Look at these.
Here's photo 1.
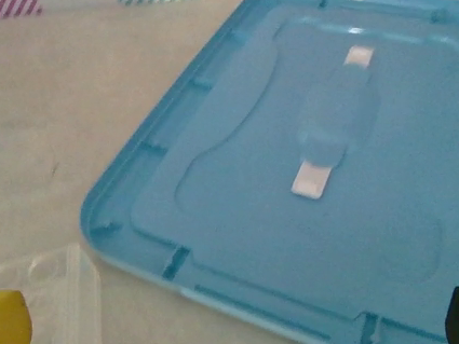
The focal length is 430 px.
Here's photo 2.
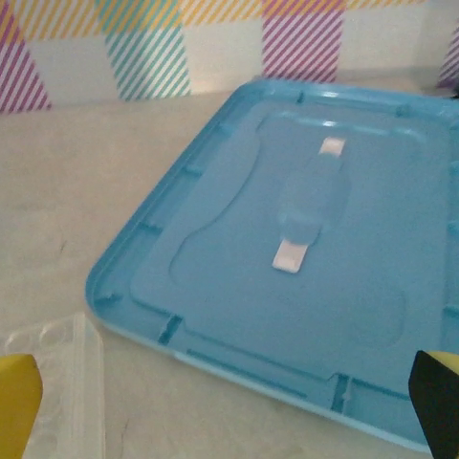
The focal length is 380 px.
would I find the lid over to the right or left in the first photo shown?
right
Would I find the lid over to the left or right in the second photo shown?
right
